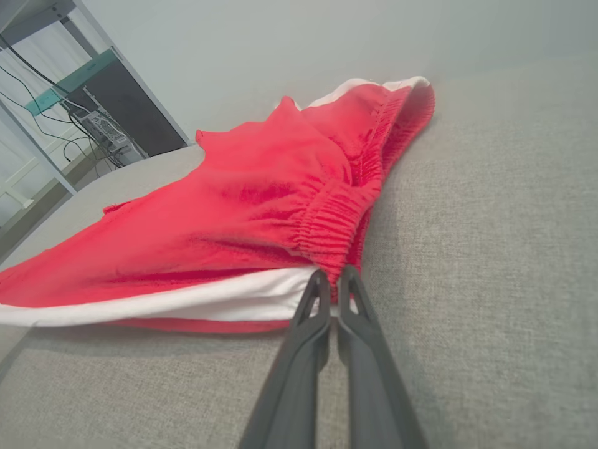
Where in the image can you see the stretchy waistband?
(336, 219)

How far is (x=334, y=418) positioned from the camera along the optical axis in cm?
10.8

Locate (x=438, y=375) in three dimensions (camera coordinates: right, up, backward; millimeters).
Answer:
(51, -55, -104)

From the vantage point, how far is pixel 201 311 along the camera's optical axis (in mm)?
157

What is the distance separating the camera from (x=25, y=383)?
0.229m

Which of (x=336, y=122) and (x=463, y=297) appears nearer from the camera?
(x=463, y=297)

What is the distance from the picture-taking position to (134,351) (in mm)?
192

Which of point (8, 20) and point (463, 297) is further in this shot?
point (8, 20)

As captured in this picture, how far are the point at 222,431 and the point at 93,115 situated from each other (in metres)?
1.330

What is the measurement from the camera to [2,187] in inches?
62.22

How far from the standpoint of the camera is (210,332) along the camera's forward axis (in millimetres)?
173

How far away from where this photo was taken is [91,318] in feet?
0.566

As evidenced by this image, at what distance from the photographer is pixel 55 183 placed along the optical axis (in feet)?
5.467

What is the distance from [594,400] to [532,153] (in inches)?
4.92

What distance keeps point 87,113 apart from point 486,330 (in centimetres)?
140.5

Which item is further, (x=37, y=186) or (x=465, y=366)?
(x=37, y=186)

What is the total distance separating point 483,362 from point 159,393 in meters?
0.156

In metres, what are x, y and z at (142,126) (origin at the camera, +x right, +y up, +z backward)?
(-0.589, 0.368, -1.258)
